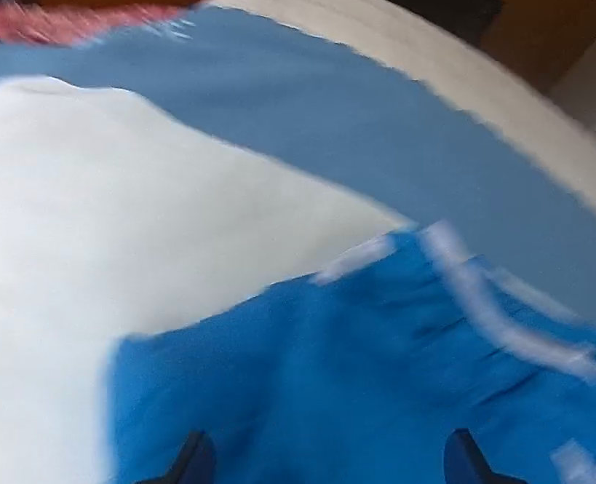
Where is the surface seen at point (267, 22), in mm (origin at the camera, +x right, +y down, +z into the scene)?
(-41, -272, 503)

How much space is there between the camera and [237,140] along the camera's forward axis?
0.32 meters

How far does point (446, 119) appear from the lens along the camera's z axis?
0.52m

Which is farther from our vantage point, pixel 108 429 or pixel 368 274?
pixel 368 274

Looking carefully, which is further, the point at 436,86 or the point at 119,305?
the point at 436,86

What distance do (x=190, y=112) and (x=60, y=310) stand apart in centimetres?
18.3

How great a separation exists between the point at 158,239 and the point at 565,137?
35.44 inches

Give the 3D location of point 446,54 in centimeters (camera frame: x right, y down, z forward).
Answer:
(26.7, -36.4, 76.0)

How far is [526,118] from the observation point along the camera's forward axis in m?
0.73

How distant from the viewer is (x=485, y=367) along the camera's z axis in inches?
9.58

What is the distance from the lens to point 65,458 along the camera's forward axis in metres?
0.15

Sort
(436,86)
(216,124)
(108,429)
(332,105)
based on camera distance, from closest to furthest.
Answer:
(108,429)
(216,124)
(332,105)
(436,86)

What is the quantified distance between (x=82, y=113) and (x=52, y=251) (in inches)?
4.71

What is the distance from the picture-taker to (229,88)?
1.182 ft

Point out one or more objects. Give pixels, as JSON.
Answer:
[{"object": "bright blue padded jacket", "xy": [401, 447]}]

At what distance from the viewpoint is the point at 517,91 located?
85.6cm

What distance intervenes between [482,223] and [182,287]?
283 millimetres

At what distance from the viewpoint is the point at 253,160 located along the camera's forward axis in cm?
30.8
